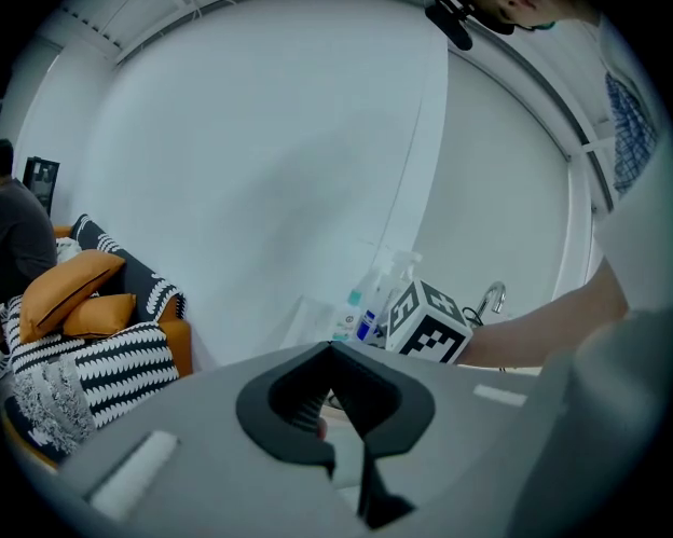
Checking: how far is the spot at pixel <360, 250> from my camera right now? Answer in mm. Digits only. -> 436
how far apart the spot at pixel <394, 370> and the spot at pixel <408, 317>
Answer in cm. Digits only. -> 9
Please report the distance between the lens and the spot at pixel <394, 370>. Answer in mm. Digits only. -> 69
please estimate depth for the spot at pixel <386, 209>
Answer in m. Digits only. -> 0.42
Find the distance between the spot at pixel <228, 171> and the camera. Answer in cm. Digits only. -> 40
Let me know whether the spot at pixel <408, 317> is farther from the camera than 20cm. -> no
